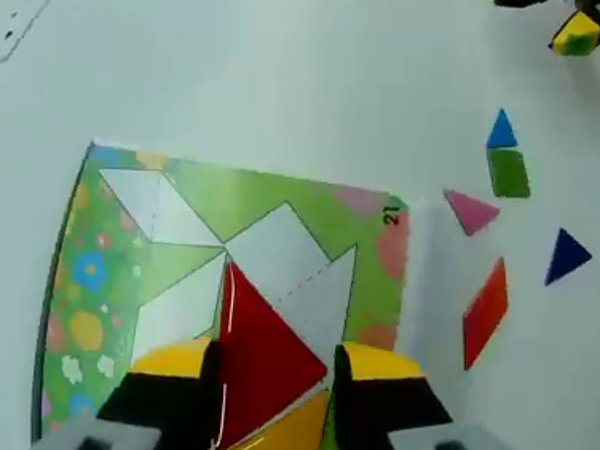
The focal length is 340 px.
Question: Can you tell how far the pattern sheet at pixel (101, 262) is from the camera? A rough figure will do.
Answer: That's 13 centimeters.

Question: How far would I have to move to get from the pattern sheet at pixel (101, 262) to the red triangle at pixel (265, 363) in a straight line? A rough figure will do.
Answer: I'd say 8 centimeters.

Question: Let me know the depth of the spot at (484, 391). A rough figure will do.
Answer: It's roughly 16 centimeters from the lens.

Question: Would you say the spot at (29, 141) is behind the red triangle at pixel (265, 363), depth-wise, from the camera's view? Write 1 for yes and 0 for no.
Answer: 1

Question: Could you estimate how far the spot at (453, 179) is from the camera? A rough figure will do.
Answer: 18 centimeters.

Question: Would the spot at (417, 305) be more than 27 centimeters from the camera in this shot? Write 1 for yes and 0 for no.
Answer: 0

